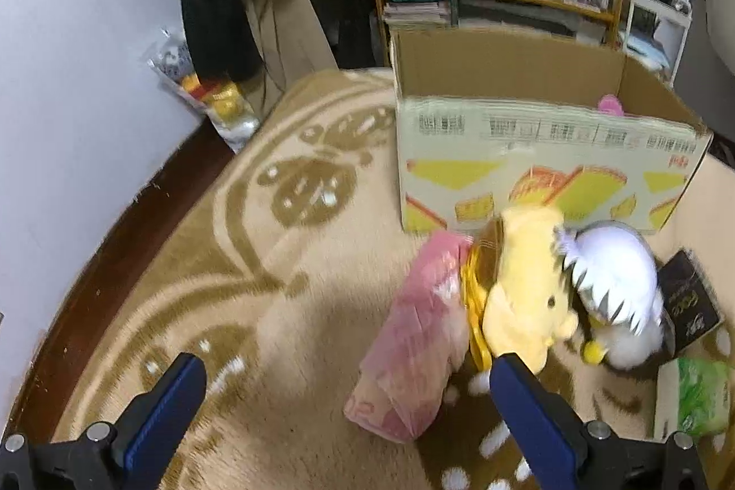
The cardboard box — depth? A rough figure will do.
17cm
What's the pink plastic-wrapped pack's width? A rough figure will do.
5cm
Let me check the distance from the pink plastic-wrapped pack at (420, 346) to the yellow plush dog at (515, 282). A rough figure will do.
6cm
